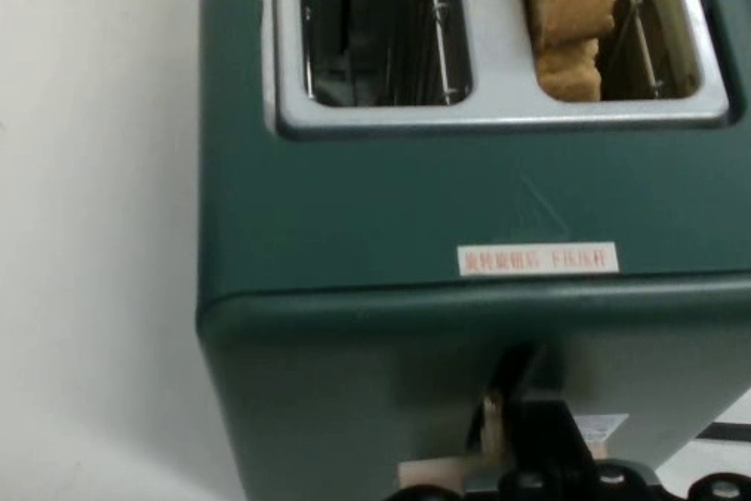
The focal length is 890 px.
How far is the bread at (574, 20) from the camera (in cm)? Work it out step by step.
Real span ≈ 1.6 cm
Opposite edges: (531, 20), (613, 20)
Apparent span = 613 − 531 = 82 px
Distance from the camera = focal length × real span ÷ apparent span = 890 × 1.6 ÷ 82 = 17.4 cm
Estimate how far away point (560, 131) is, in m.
0.178
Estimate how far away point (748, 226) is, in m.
0.171
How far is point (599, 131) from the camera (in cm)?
17.8
